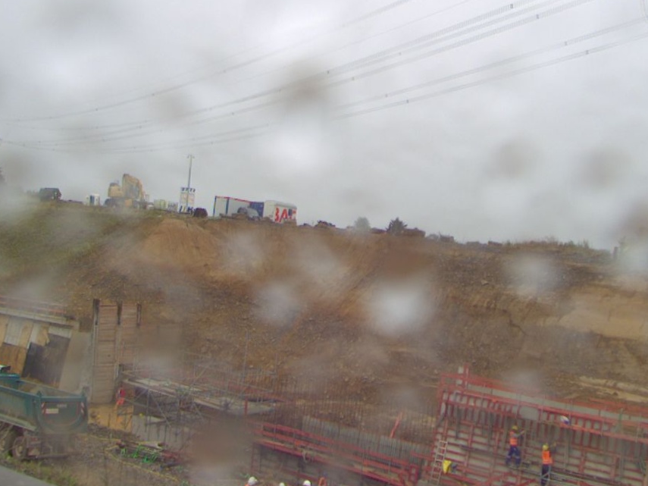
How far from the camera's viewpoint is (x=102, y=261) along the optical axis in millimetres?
66872

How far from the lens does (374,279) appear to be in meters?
64.5

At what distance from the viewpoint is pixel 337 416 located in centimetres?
4541

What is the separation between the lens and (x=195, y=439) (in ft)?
140

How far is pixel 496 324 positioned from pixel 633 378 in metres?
11.7

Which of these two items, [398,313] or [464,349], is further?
[398,313]

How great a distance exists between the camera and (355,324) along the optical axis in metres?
59.7

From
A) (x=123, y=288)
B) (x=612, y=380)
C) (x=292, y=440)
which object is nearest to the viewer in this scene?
(x=292, y=440)

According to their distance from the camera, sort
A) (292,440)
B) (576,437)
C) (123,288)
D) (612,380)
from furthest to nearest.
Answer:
(123,288) > (612,380) > (292,440) > (576,437)

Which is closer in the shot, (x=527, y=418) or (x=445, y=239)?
(x=527, y=418)

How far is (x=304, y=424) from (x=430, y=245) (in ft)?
97.5

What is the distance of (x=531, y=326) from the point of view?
5718cm

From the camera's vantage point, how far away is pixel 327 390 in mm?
52843

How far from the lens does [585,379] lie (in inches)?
2014

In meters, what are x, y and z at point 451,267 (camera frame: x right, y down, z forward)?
(11.17, 2.08, 65.87)

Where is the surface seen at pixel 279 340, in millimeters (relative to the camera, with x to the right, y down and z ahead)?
(-3721, 7676, 60919)

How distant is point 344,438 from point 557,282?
90.4 feet

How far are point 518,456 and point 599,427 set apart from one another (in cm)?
368

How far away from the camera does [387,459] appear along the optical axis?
3961 centimetres

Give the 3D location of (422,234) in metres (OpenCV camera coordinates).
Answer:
(9.28, -0.70, 71.05)

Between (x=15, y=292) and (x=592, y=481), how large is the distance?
52454 mm

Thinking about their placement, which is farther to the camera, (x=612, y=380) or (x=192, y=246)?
(x=192, y=246)

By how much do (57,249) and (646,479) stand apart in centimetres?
5817
